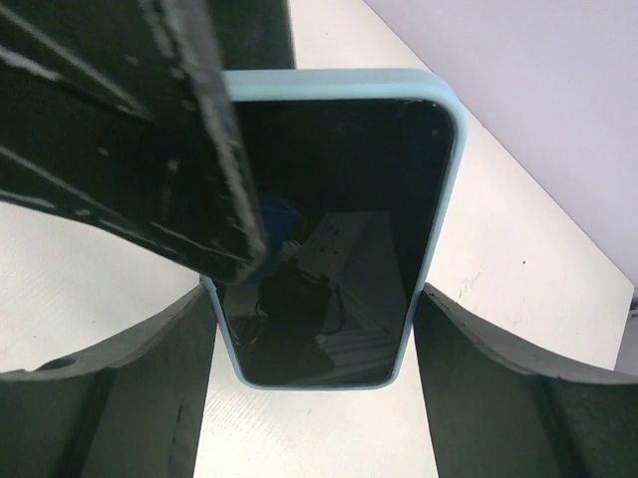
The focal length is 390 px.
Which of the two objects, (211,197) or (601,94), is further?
(601,94)

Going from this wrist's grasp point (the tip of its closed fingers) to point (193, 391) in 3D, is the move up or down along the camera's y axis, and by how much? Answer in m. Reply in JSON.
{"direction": "down", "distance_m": 0.026}

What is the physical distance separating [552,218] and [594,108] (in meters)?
0.184

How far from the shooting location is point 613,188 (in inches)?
23.63

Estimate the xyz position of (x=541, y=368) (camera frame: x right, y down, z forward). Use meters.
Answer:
(0.040, 0.022, 0.069)

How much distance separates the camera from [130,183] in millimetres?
68

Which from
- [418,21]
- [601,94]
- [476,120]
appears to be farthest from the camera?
[476,120]

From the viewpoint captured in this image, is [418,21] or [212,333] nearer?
[212,333]

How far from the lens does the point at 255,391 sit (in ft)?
1.257

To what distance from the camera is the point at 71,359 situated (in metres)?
0.077

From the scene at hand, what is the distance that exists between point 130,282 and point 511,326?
1.605ft

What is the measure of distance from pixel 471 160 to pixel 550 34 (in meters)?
0.191

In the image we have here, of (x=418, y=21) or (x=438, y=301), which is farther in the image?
(x=418, y=21)

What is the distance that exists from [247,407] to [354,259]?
305 mm

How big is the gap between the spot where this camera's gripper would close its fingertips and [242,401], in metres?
0.274

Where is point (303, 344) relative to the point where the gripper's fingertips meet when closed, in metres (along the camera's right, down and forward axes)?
(-0.005, 0.023, 0.007)

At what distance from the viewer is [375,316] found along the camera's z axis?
0.477 ft

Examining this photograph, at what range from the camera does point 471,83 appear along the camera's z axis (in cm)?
62.1

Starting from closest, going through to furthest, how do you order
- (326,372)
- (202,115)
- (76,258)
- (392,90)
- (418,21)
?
(202,115) → (392,90) → (326,372) → (76,258) → (418,21)

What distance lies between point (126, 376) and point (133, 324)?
319 millimetres

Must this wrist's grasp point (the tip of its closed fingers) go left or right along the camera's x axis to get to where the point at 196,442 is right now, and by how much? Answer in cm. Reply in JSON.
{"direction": "left", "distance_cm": 3.6}

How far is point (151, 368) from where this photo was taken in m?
0.085

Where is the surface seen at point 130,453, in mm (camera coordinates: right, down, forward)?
(-38, 42, 77)

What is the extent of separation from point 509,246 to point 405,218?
544mm

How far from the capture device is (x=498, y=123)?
2.091 ft

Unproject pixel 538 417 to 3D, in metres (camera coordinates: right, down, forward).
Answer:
(0.035, 0.028, 0.062)

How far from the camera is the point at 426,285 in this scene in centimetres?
13.8
